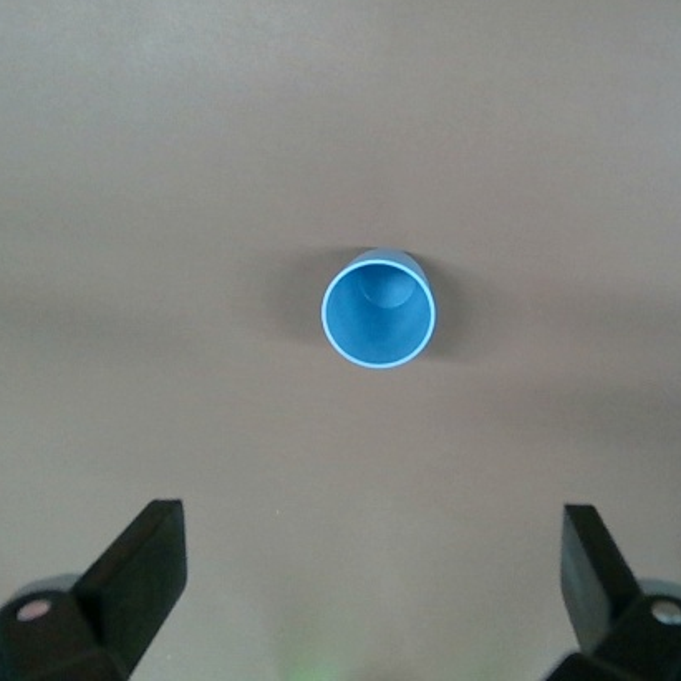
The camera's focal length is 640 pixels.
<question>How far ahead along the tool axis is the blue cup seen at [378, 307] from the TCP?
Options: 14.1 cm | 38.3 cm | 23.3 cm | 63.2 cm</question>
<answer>38.3 cm</answer>
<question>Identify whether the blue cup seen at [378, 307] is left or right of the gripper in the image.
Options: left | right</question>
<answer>left</answer>
